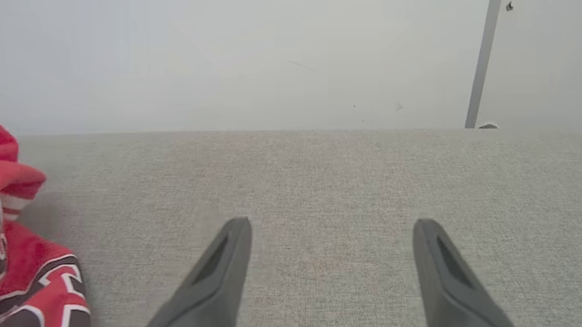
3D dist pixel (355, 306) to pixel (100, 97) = 51.5 cm
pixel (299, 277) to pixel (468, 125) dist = 48.0 cm
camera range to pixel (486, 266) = 22.4 cm
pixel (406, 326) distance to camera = 19.2 cm
